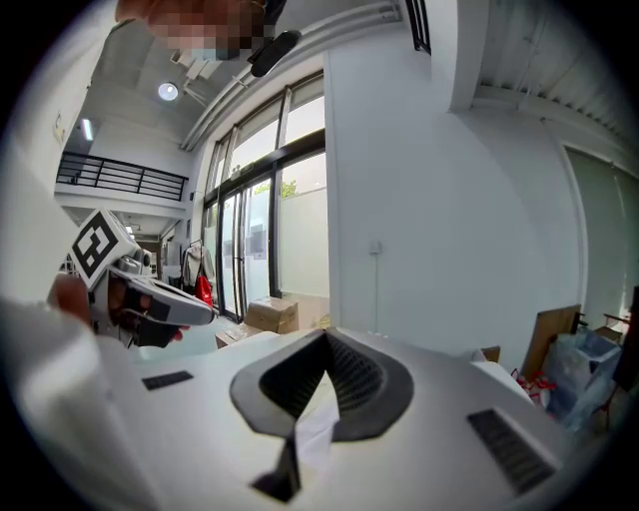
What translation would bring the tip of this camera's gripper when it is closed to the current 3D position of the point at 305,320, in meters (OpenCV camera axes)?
(-0.200, 0.731, 1.576)

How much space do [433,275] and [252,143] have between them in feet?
11.21

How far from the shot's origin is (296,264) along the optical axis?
5.780 feet

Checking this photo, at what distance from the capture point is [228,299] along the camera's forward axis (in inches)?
100.19

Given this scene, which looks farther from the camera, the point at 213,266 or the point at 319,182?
the point at 213,266

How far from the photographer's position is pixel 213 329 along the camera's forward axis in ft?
6.79

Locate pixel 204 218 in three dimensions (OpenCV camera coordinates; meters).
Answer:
(-2.865, -0.874, 3.064)

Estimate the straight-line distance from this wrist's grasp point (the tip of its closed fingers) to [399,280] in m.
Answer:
1.05

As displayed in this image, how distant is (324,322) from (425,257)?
45.64 inches

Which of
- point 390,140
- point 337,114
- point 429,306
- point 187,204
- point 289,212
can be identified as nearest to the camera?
point 429,306

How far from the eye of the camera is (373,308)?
1.06 meters

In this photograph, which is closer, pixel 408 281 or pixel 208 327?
pixel 408 281

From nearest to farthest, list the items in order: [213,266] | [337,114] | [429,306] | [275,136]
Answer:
[429,306] → [337,114] → [275,136] → [213,266]

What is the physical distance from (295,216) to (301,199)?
21.9 cm

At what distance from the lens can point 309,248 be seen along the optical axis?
1682mm

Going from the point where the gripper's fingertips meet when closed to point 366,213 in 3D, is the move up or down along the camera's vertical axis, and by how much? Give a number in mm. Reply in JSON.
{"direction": "up", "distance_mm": 367}

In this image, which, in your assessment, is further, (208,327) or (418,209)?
(208,327)

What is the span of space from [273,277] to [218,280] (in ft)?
5.13

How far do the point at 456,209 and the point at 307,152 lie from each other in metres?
1.75

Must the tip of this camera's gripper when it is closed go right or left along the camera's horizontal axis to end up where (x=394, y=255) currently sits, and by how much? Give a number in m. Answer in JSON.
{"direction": "right", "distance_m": 0.517}

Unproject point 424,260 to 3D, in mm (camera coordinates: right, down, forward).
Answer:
(693, 46, 913)

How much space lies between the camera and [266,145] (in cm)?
212.6

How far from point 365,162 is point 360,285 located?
39.47 inches

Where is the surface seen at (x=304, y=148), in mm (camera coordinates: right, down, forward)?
(-233, -1326, 1659)

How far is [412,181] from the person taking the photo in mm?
948

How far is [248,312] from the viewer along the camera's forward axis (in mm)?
1456

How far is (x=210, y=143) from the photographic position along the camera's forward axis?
2968 mm
